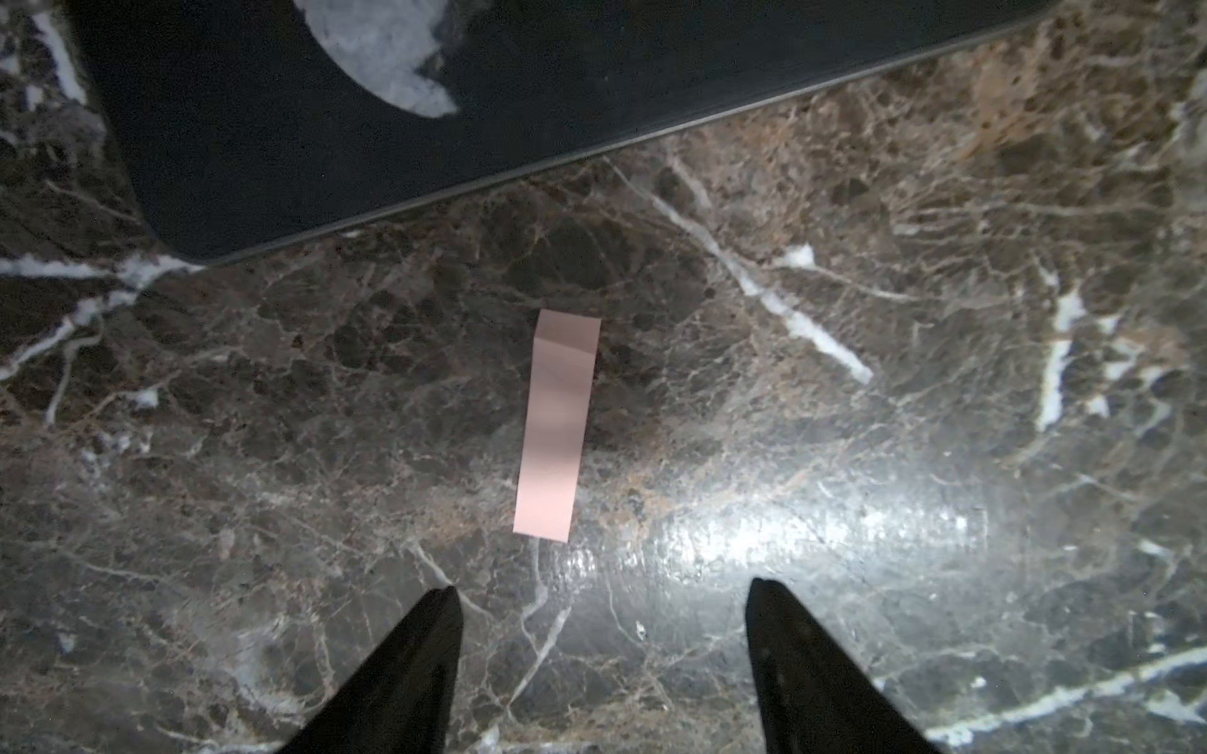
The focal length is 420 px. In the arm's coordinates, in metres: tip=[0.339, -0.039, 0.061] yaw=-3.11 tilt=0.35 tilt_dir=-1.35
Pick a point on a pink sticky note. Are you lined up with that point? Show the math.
Pink sticky note: pixel (557, 425)
Spot straight below the gripper: (603, 507)
Gap right in the picture ≈ -0.015 m
Gap up in the picture ≈ 0.026 m
Picture right, in the arm's axes = (cos(yaw), sin(yaw)) = (cos(-3.11), sin(-3.11)) = (-1.000, -0.032)
Picture up, in the arm's axes = (-sin(yaw), cos(yaw)) = (0.032, -1.000)
Move = gap right · picture right + gap up · picture up = -0.015 · (-1.000, -0.032) + 0.026 · (0.032, -1.000) = (0.016, -0.026) m
Target = tip + move = (0.339, -0.039) + (0.016, -0.026) = (0.355, -0.065) m
Distance to move = √(0.016² + (-0.026)²) = 0.031 m
Lined up (within 0.02 m)? 0.031 ≥ 0.02, so no
